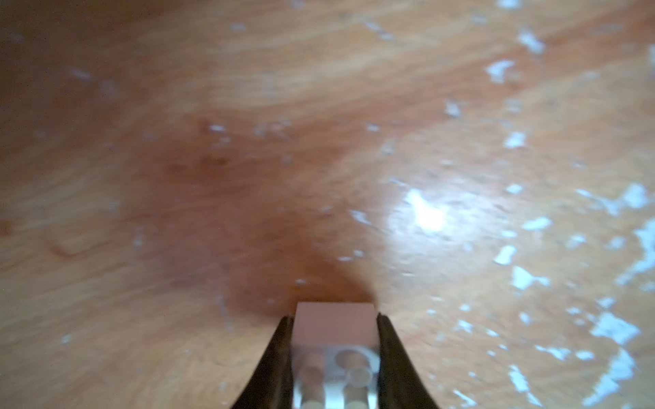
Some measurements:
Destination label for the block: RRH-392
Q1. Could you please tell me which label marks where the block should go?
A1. The block should go to the place labelled RRH-392.

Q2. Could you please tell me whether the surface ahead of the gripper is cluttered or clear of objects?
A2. Clear of objects

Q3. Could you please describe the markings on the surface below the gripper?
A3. Wood grain with scattered pale flecks

Q4. I need to line up with the point at (334,354). How far sideways? Roughly is fine. Use a full sentence.
A4. The lateral offset of the point at (334,354) from the gripper fingertips is 1 mm right.

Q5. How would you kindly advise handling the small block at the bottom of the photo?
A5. Please keep a steady, gentle grip on its sides and lower it slowly before letting go.

